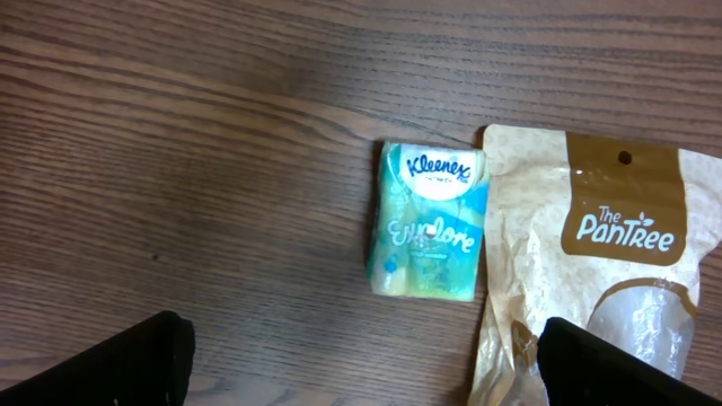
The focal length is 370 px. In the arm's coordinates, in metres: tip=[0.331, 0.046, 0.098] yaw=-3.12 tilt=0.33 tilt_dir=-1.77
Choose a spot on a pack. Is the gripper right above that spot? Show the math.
Pack: pixel (429, 220)
Spot straight below the gripper: (346, 240)
Offset right in the picture ≈ 0.037 m
Offset up in the picture ≈ 0.016 m
Picture right, in the arm's axes = (cos(yaw), sin(yaw)) = (cos(-3.12), sin(-3.12)) = (-1.000, -0.022)
Picture up, in the arm's axes = (-sin(yaw), cos(yaw)) = (0.022, -1.000)
Move = offset right × picture right + offset up × picture up = 0.037 × (-1.000, -0.022) + 0.016 × (0.022, -1.000) = (-0.037, -0.017) m
Goal = tip + move = (0.331, 0.046) + (-0.037, -0.017) = (0.294, 0.029) m
Length of the move = √((-0.037)² + (-0.017)²) = 0.041 m
Lined up (within 0.02 m)? 0.041 ≥ 0.02, so no
